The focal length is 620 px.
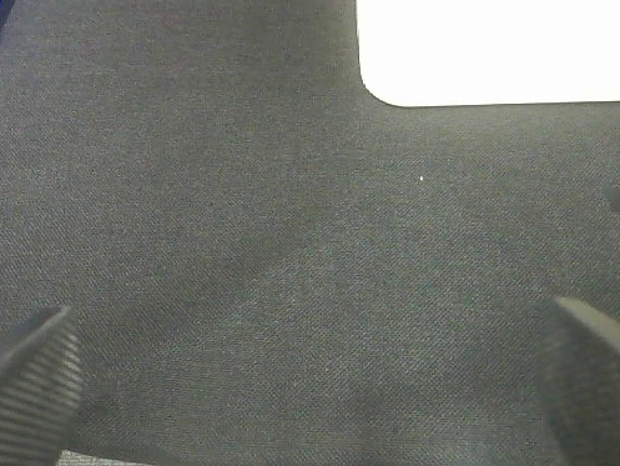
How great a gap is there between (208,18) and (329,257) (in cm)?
23.3

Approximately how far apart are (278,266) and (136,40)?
0.745ft

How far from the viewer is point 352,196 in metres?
0.401

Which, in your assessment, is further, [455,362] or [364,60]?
[364,60]

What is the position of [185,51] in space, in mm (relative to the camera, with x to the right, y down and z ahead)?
(-95, -138, 469)

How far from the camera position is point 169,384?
0.348 metres

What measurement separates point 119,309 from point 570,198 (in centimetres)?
28.5

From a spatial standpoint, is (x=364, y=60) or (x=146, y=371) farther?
(x=364, y=60)

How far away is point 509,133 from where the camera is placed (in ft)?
1.384

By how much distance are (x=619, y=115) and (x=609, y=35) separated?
0.073m

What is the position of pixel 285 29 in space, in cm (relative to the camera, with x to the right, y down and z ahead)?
(-1.9, -15.9, 47.7)

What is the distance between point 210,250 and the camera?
1.267ft

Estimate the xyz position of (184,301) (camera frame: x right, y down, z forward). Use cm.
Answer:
(-7.4, 4.0, 37.1)

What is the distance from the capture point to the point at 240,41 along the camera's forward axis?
1.551 feet

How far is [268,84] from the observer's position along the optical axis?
1.479ft

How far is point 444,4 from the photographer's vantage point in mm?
353

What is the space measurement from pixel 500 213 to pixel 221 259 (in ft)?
0.577

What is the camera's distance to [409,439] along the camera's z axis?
330 millimetres

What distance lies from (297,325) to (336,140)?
0.439 ft

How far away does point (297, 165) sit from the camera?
415 millimetres
